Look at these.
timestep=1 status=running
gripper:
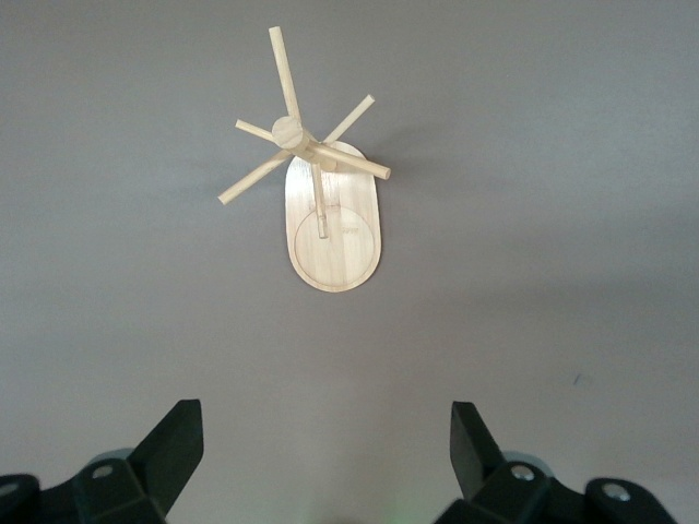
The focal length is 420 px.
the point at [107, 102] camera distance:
62.1 centimetres.
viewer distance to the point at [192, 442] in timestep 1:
14.3 centimetres.
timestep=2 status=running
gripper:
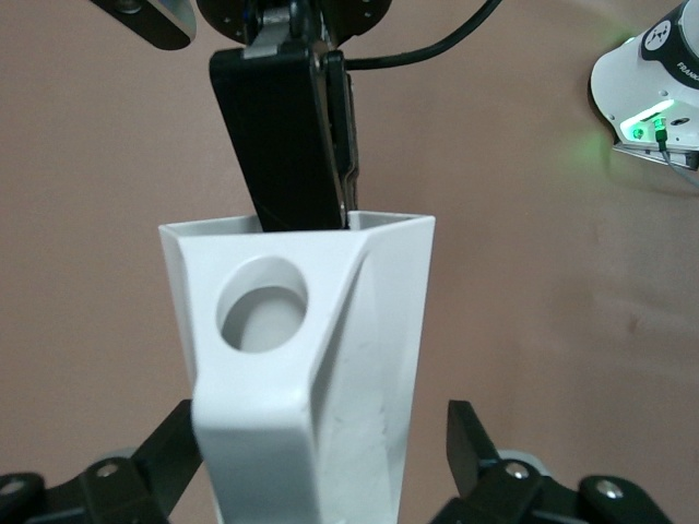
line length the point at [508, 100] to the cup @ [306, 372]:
65.4 centimetres.
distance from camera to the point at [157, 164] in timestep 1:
63.2 centimetres.
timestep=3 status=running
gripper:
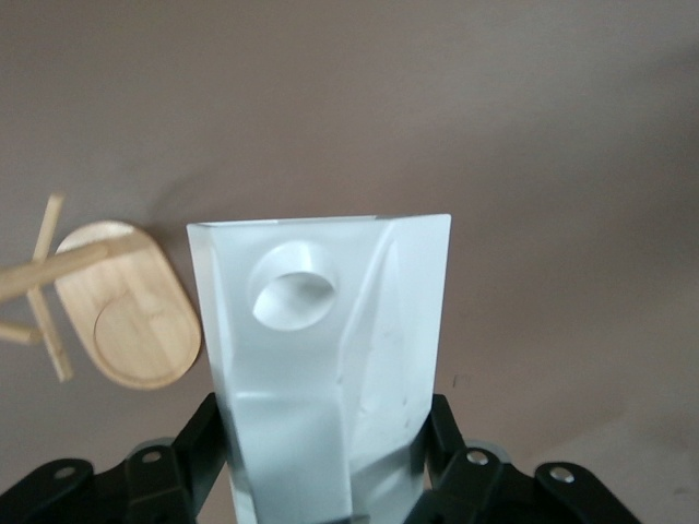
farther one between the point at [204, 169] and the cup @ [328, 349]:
The point at [204, 169].
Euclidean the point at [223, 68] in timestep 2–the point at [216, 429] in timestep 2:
11.0 centimetres.
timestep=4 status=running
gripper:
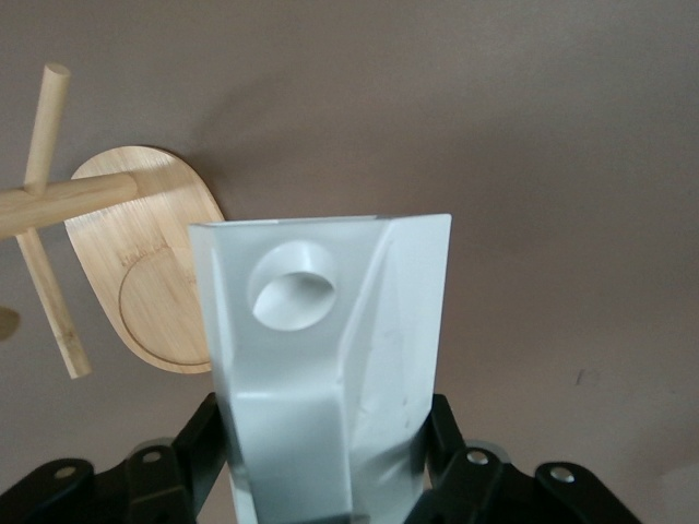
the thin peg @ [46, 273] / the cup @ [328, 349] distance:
20.3 centimetres.
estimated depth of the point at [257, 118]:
36.6 centimetres.
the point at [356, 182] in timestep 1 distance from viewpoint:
61.2 centimetres.
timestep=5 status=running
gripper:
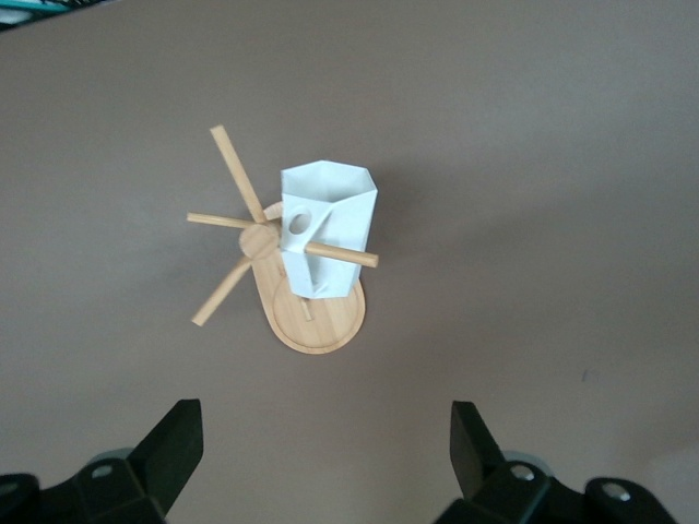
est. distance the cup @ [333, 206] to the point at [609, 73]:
50.2 centimetres.
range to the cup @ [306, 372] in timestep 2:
9.8 centimetres.
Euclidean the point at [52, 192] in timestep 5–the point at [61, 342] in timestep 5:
20.6 centimetres.
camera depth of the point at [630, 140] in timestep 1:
59.0 centimetres.
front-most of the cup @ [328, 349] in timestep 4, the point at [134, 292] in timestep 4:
The cup @ [328, 349] in timestep 4.
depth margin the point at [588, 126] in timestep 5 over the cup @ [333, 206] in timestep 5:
26.6 centimetres.
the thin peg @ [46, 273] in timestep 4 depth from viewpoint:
23.2 centimetres.
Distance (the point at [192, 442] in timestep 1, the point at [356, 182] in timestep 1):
50.6 centimetres.
